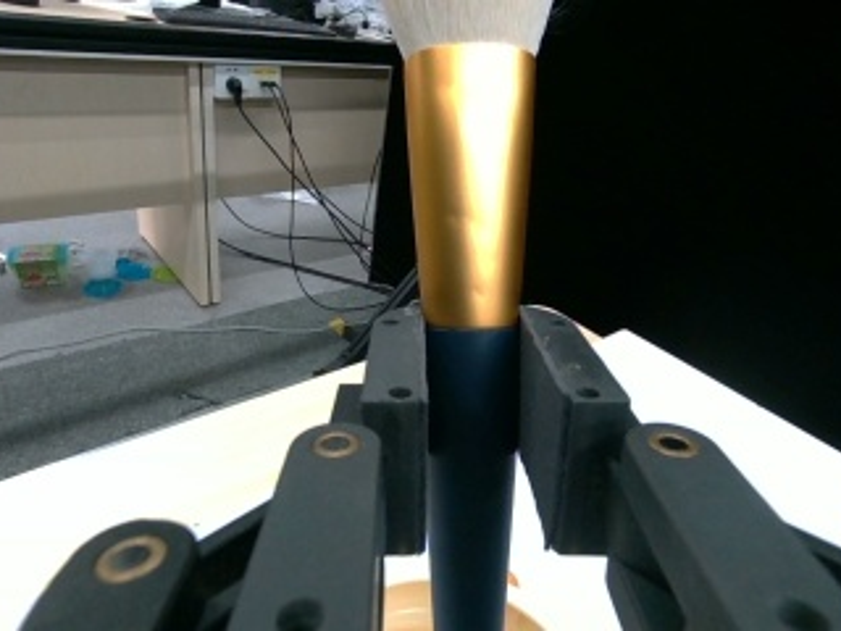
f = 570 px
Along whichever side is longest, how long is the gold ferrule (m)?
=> 0.043
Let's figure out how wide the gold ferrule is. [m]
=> 0.018
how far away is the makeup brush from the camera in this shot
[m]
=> 0.086
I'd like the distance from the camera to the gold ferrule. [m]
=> 0.085
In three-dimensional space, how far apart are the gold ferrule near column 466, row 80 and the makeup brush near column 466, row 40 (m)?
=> 0.007
